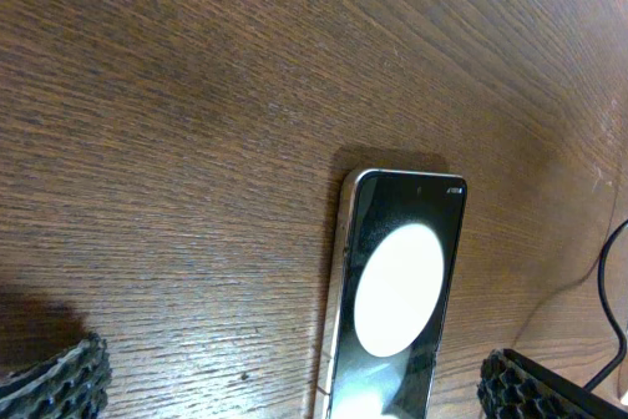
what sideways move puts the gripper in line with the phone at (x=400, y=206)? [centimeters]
right by 3.7 cm
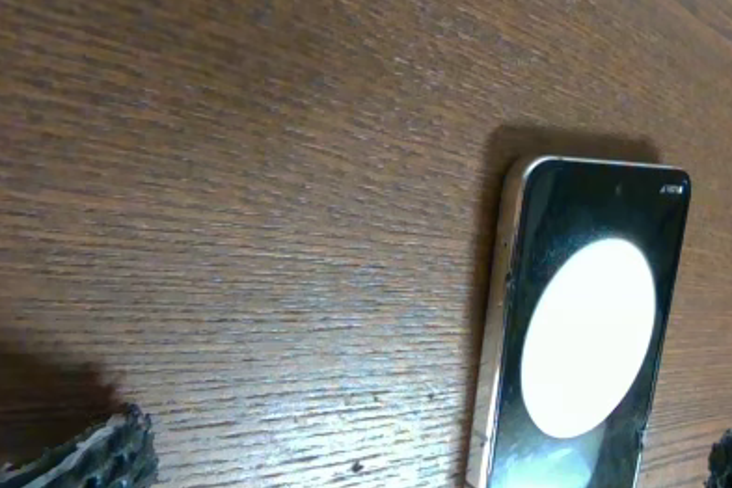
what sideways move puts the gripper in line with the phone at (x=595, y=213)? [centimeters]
right by 3.9 cm
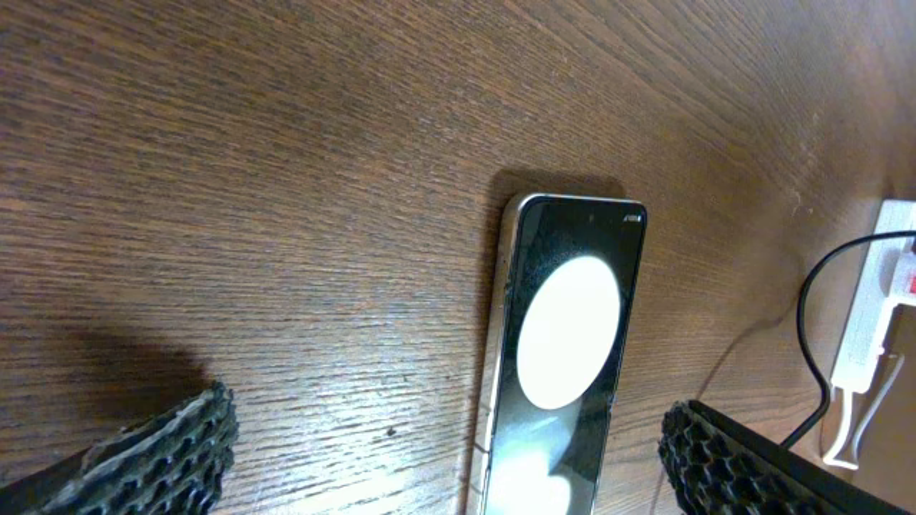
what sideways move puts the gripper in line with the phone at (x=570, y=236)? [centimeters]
right by 3.7 cm
